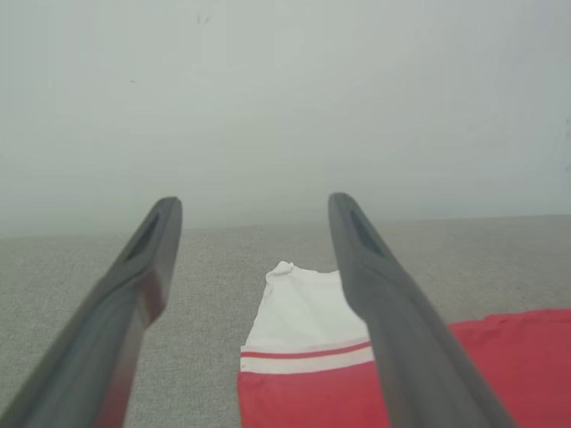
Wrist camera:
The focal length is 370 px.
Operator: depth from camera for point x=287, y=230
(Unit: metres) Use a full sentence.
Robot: In camera coordinates, point x=287, y=230 has a depth of 0.496 m.
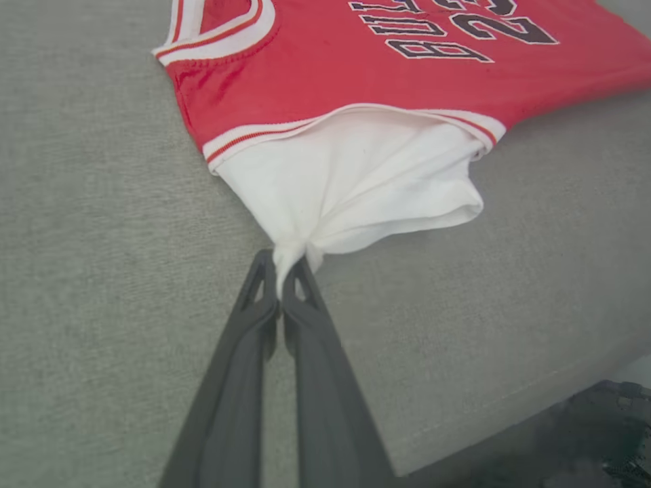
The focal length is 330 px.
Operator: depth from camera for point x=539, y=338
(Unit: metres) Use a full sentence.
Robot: In camera coordinates, point x=539, y=338 has a depth of 0.200 m.
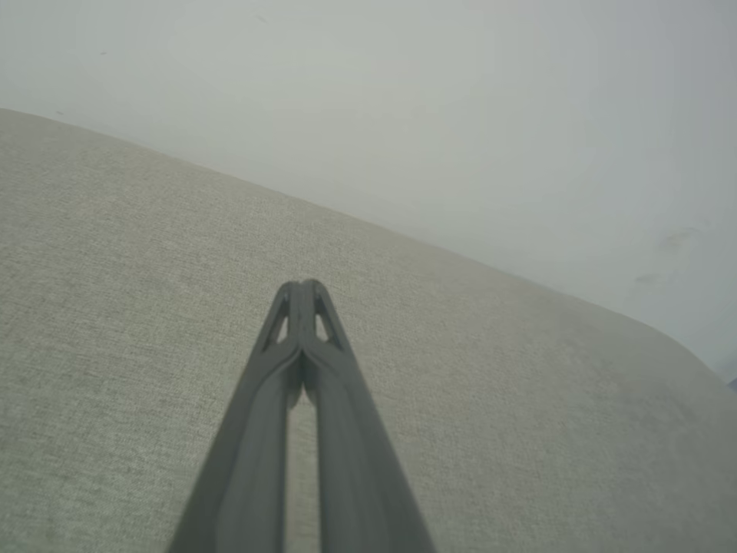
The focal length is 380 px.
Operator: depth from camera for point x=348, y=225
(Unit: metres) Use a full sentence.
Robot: In camera coordinates, point x=348, y=225 has a depth of 0.445 m.
